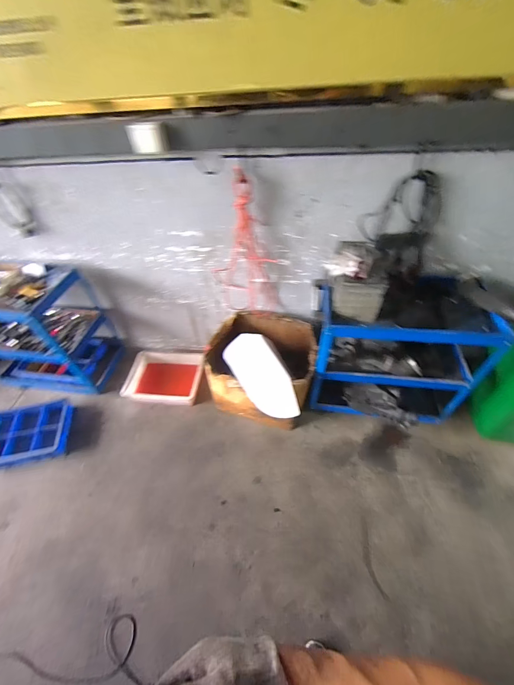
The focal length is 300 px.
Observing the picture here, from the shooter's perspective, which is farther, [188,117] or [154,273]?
[154,273]

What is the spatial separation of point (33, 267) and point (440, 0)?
1.815 meters

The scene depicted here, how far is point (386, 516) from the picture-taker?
138.3 centimetres

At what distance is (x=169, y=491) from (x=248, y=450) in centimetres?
43.9

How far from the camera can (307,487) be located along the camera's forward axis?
1.465 meters

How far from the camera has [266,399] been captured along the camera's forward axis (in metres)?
1.361

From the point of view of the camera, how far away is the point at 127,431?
172.5 cm

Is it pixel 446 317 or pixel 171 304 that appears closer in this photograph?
pixel 446 317

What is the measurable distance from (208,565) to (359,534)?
66.8 centimetres

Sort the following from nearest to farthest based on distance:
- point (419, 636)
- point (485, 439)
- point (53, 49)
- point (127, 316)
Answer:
point (53, 49), point (419, 636), point (485, 439), point (127, 316)

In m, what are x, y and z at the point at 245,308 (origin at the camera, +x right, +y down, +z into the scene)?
(-0.060, -0.179, 1.569)

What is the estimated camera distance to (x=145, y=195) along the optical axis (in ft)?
4.374

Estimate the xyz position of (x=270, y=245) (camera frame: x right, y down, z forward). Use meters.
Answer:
(0.059, -0.435, 1.353)

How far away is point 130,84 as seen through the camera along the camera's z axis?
0.972 m

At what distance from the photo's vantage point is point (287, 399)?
4.442 ft

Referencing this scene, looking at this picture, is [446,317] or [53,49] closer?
[53,49]

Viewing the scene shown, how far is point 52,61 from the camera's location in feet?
3.181

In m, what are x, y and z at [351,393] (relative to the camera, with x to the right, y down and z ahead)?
(0.489, 0.264, 1.555)

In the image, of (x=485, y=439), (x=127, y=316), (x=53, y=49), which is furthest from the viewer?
(x=127, y=316)

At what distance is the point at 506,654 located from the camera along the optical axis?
1154 mm

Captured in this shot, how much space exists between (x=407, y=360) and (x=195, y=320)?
1175 millimetres

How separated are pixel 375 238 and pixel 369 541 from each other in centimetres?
128.9

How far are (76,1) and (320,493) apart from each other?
1.962 m
